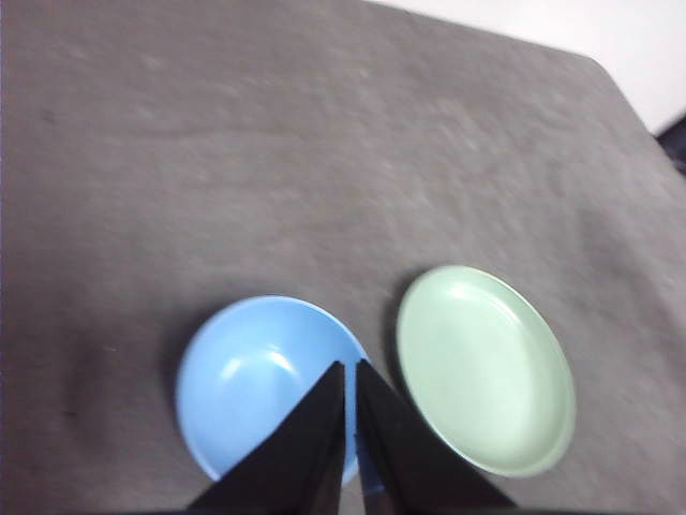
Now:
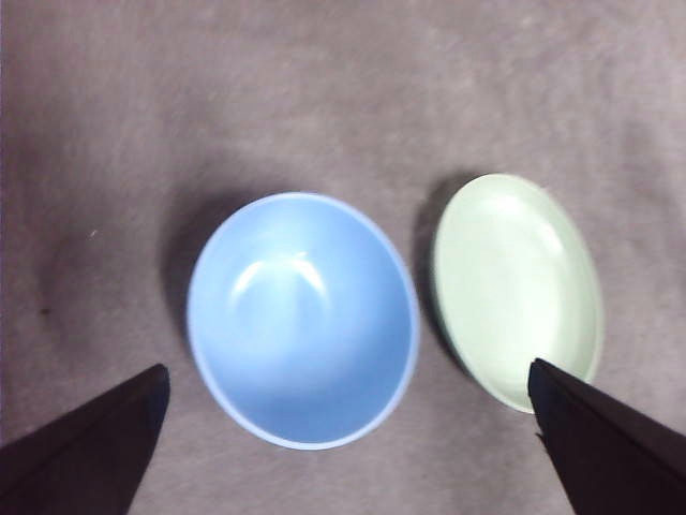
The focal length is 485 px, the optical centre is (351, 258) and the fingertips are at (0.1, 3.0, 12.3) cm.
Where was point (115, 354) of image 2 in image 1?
[126, 445]
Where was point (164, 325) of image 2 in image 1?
[166, 418]
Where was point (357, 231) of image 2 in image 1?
[323, 324]
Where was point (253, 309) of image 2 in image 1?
[237, 397]
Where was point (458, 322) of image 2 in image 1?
[424, 396]
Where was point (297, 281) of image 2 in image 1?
[274, 371]
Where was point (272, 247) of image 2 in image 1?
[252, 344]
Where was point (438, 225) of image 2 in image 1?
[399, 313]
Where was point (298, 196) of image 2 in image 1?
[271, 299]
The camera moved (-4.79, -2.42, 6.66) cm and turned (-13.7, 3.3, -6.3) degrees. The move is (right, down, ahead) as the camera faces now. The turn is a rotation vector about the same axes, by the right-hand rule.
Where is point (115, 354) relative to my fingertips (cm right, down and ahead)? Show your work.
Same point in image 1: (126, 445)
Lens distortion: small
With the camera's turn undone = (126, 445) rotated by (13.7, -3.3, 6.3) degrees = (92, 298)
Parallax in y = 298 − 354 = -56 px
Pixels from centre = 298 − 258 = 40 px
Depth = (focal length × move down − pixels from centre × move ahead) ÷ parallax = (485 × (-2.42) − 40 × 6.66) ÷ (-56) = (-1173.7 − 266.4) ÷ (-56) = -1440.1 ÷ (-56) = 25.7 cm
Right of the camera = (x − centre x) × depth ÷ focal length = (115 − 351) × 25.7 ÷ 485 = -12.5 cm
Down from the camera = (y − centre y) × depth ÷ focal length = (354 − 258) × 25.7 ÷ 485 = 5.1 cm
From the fingertips = (right, down, depth) − fingertips = (-12.5, 5.1, 25.7) − (0.1, 3.0, 12.3) = (-12.6, 2.1, 13.4) cm
If I closed now, would that point be between the fingertips? no
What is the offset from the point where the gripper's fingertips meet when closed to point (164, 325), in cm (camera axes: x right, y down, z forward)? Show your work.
Same point in image 1: (166, 418)
Lens distortion: small
With the camera's turn undone = (166, 418) rotated by (13.7, -3.3, 6.3) degrees = (132, 277)
Parallax in y = 277 − 325 = -48 px
Pixels from centre = 277 − 258 = 19 px
Depth = (focal length × move down − pixels from centre × move ahead) ÷ parallax = (485 × (-2.42) − 19 × 6.66) ÷ (-48) = (-1173.7 − 126.54) ÷ (-48) = -1300.24 ÷ (-48) = 27.1 cm
Right of the camera = (x − centre x) × depth ÷ focal length = (164 − 351) × 27.1 ÷ 485 = -10.4 cm
Down from the camera = (y − centre y) × depth ÷ focal length = (325 − 258) × 27.1 ÷ 485 = 3.7 cm
From the fingertips = (right, down, depth) − fingertips = (-10.4, 3.7, 27.1) − (0.1, 3.0, 12.3) = (-10.5, 0.7, 14.8) cm
If I closed now, would that point be between the fingertips? no
